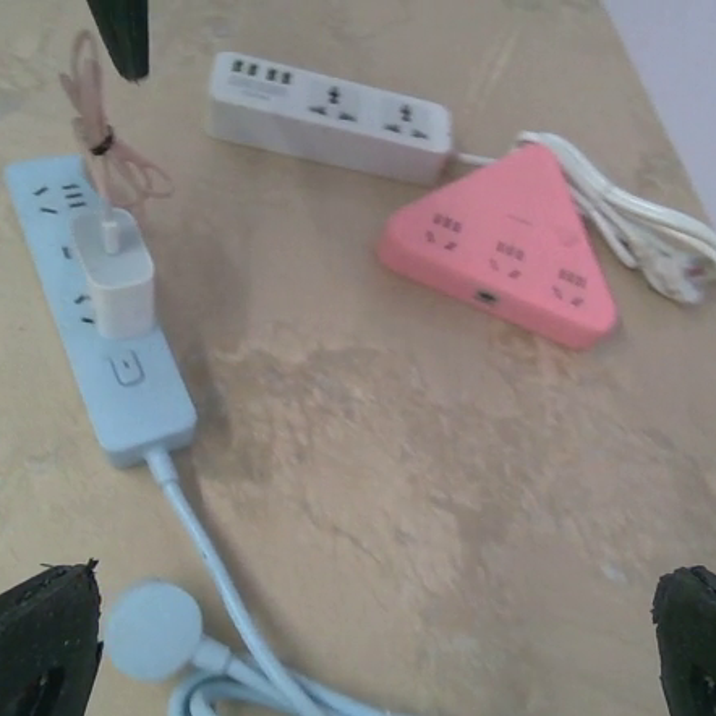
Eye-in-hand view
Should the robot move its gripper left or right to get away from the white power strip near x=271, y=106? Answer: right
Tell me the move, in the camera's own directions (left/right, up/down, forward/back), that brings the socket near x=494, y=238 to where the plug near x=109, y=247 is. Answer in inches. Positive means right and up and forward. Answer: [-7.3, -1.2, -4.6]
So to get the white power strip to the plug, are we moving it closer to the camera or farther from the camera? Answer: closer
